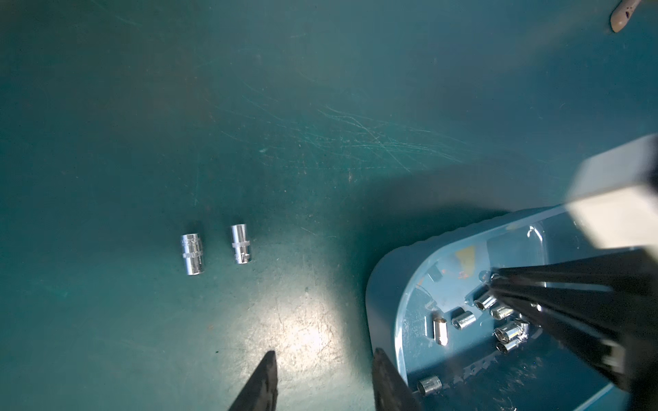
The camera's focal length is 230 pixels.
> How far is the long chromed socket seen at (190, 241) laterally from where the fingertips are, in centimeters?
8.7 left
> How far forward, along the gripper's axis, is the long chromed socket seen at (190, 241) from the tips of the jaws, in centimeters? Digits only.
6.3
